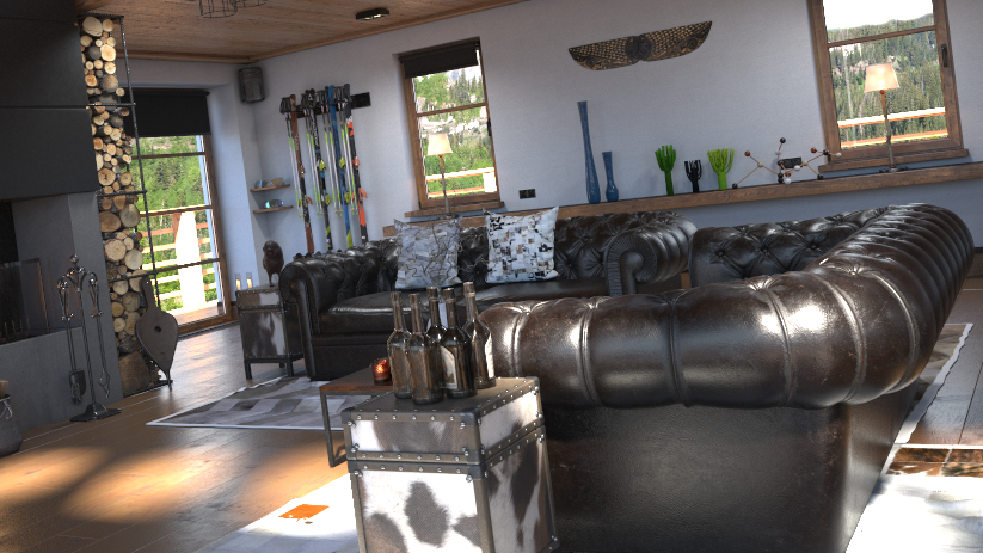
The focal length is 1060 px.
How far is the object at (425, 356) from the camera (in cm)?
278.1
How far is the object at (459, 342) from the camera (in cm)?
280.1
